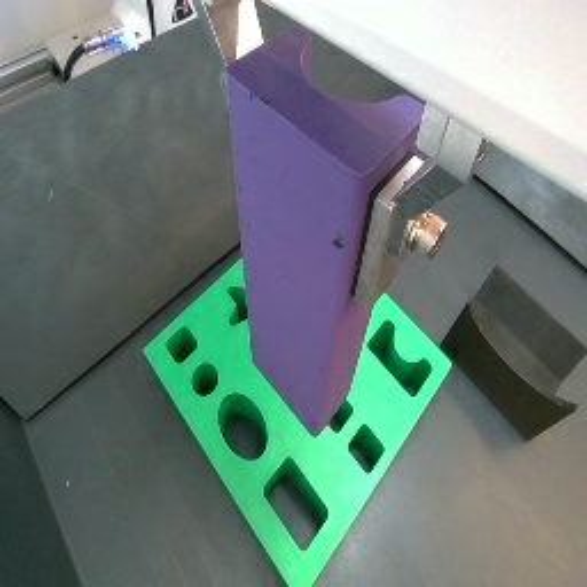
Operator: Could you estimate how far the point at (390, 269) is from the camera? Reply in plain English.
Robot: That's 5.4 inches.
Operator: What depth does the camera see the point at (390, 445) at? Reply in plain English.
Robot: 13.2 inches from the camera.
Operator: the depth at the tall purple rectangular block at (306, 230)? Reply in plain English.
Robot: 5.3 inches, roughly.
